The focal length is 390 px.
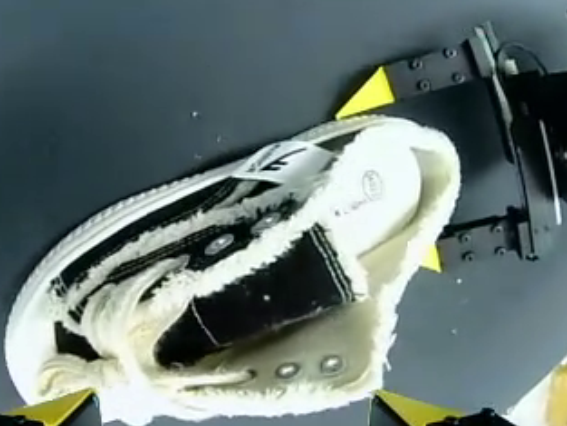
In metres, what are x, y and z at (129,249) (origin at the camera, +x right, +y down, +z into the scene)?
(-0.062, 0.014, 0.147)

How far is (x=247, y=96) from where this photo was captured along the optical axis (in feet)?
0.663

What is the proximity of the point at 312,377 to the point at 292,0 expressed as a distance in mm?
197

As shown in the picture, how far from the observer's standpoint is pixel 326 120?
21.6cm

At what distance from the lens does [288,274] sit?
14.6 centimetres

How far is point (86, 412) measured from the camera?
0.080 meters

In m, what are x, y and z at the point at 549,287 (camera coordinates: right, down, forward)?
(0.264, 0.062, 0.305)

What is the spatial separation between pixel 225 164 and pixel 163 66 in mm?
63

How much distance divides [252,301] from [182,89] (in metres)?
0.118

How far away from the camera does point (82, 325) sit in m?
0.135

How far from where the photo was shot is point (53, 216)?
7.12 inches

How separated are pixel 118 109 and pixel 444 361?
0.960ft

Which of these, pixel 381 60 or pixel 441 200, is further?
pixel 381 60

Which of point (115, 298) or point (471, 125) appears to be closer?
point (115, 298)

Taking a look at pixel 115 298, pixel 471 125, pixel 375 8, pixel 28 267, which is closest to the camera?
pixel 115 298

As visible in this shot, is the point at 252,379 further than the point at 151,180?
No

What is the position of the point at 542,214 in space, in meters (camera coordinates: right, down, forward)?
(0.141, -0.004, 0.173)

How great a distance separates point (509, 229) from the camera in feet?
0.631

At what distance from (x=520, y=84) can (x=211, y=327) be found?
0.199 meters

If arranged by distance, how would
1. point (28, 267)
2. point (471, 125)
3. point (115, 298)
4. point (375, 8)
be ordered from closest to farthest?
point (115, 298), point (28, 267), point (375, 8), point (471, 125)

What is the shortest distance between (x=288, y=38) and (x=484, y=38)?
109mm

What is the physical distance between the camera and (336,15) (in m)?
0.209

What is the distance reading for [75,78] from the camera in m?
0.174
